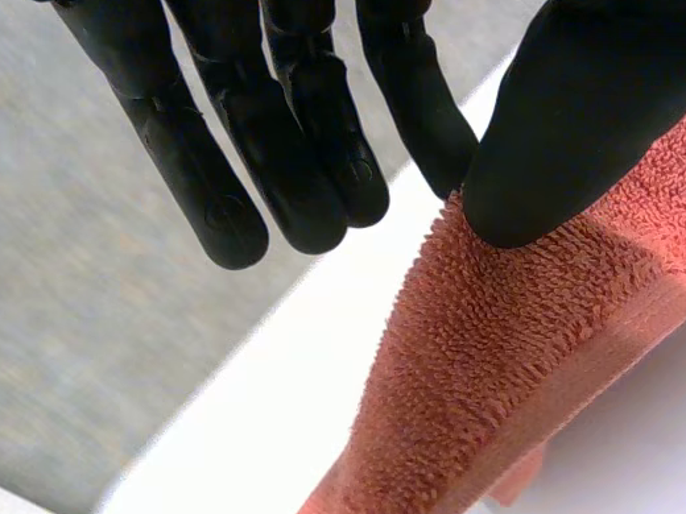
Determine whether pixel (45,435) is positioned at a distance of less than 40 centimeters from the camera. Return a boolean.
false
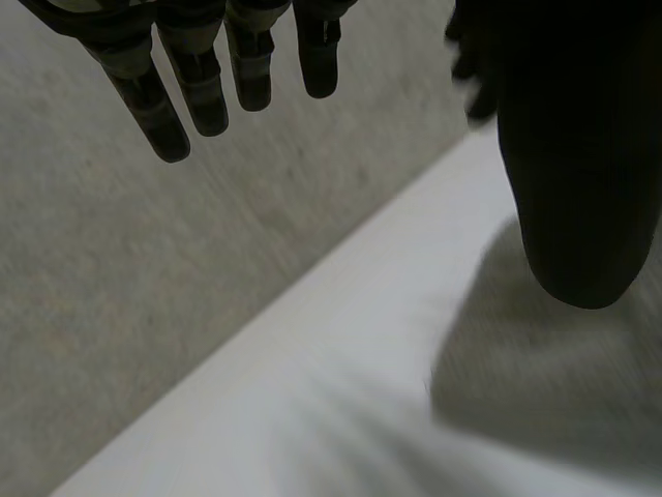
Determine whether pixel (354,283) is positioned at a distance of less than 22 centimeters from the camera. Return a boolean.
false
